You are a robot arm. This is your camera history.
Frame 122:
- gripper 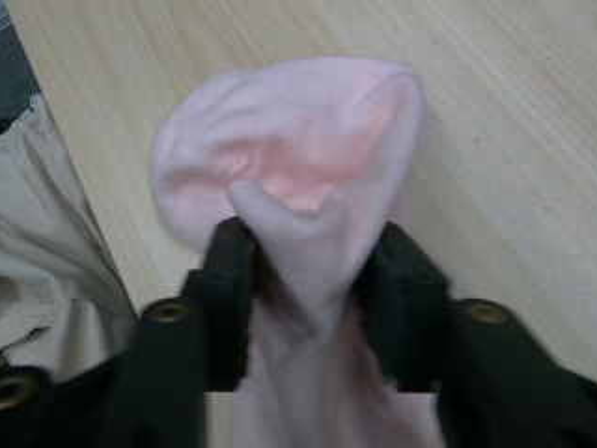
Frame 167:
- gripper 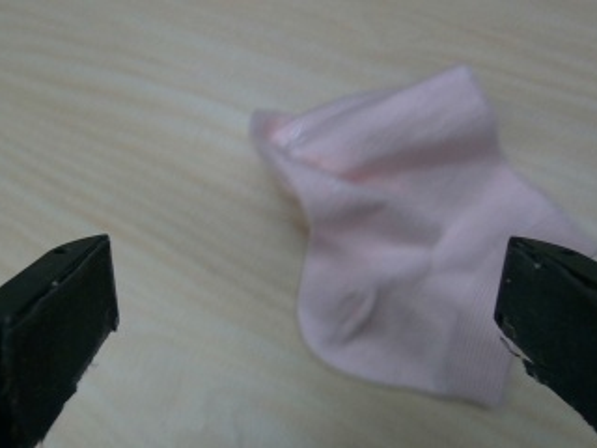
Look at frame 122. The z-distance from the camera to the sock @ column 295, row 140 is 9.8 cm.
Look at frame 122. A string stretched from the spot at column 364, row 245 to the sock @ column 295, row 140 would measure 3.0 cm.
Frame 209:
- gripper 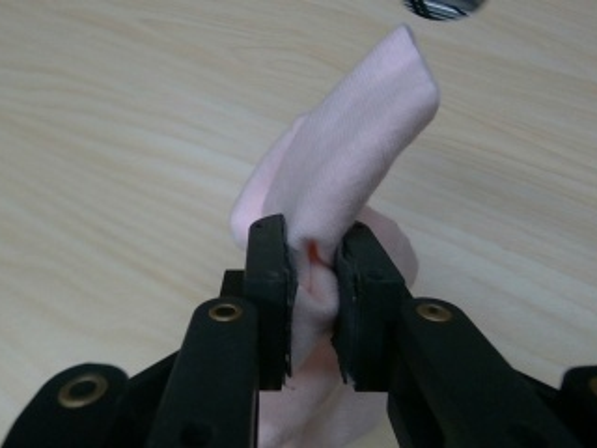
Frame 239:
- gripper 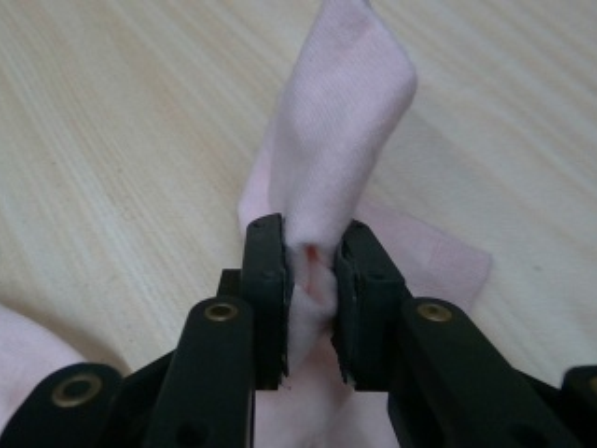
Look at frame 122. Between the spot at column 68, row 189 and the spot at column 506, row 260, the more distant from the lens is the spot at column 68, row 189.
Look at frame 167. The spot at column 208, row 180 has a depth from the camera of 17.8 cm.
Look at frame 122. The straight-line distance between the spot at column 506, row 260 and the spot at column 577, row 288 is 1.8 cm.
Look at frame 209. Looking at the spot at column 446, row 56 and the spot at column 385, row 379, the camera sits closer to the spot at column 385, row 379.
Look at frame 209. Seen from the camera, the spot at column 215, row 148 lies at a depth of 21.9 cm.
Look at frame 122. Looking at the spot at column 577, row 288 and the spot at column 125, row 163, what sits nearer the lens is the spot at column 577, row 288.
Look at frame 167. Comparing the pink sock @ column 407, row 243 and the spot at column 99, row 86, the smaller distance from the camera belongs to the pink sock @ column 407, row 243.
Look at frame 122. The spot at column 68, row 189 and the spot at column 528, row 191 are 21.4 cm apart.
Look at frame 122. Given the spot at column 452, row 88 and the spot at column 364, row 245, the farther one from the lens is the spot at column 452, row 88.
